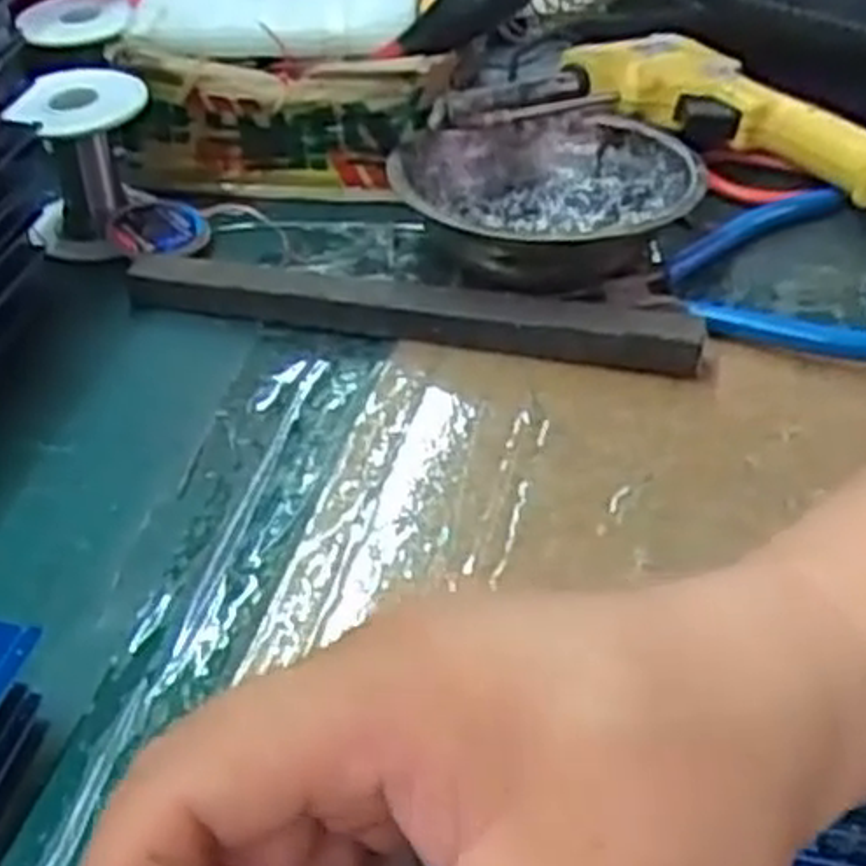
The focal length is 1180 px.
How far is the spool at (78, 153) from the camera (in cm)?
54.4
